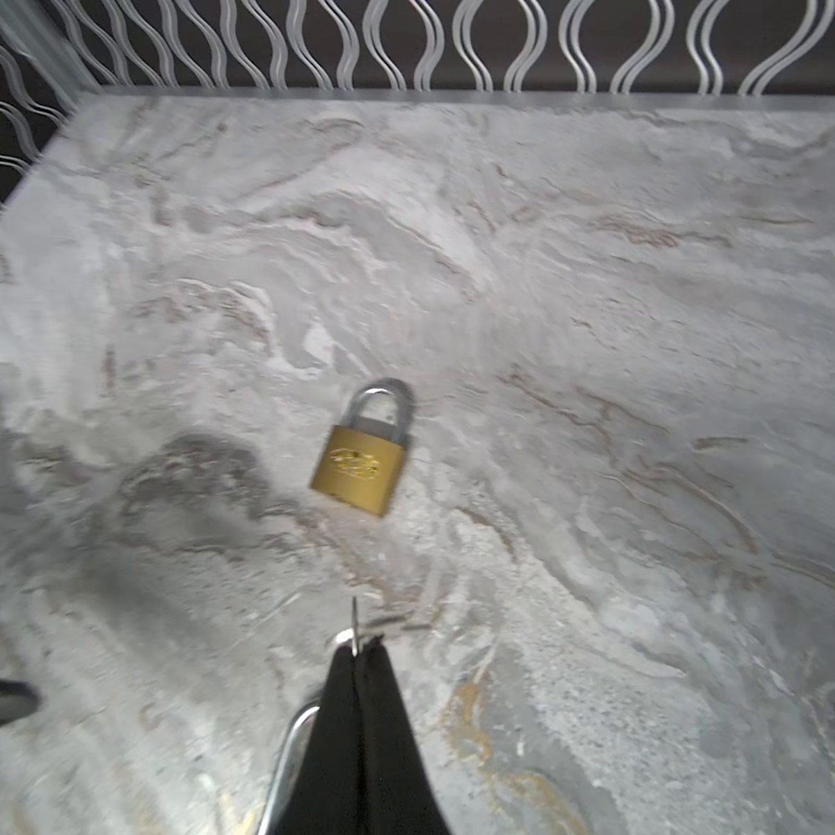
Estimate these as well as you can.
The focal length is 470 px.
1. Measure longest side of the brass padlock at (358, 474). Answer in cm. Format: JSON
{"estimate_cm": 7.9}
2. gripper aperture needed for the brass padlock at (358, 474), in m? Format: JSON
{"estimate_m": 0.046}
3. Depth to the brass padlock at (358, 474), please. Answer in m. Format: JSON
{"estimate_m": 0.265}
